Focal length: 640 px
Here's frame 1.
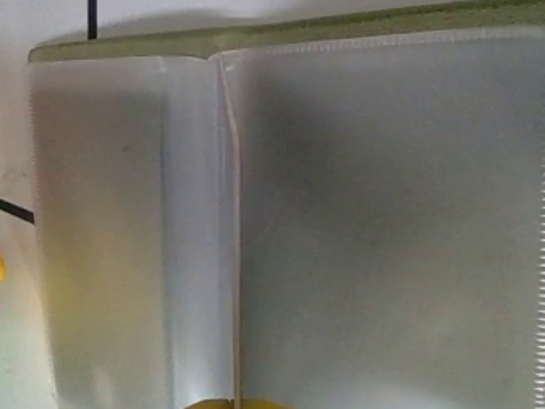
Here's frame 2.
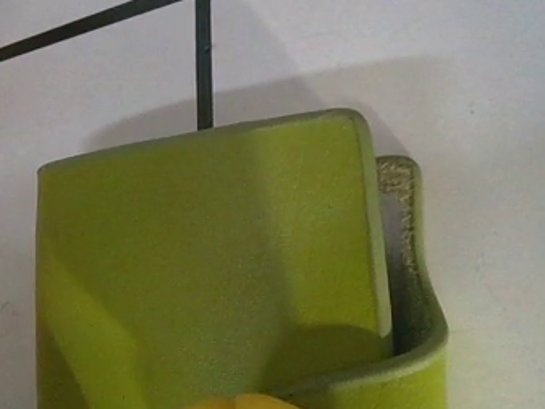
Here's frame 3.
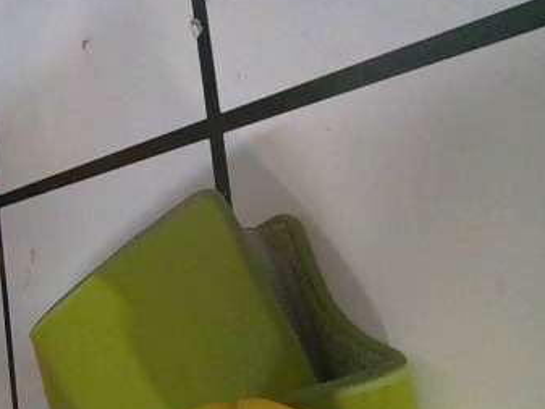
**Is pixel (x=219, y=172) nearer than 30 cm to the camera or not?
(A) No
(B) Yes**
(B) Yes

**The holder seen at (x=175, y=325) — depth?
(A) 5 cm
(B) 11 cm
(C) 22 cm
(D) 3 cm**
(B) 11 cm

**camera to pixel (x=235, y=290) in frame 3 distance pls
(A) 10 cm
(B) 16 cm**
(A) 10 cm

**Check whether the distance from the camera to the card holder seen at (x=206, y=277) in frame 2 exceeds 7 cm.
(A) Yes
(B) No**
(A) Yes

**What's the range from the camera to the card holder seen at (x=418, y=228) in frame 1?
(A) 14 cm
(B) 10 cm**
(B) 10 cm

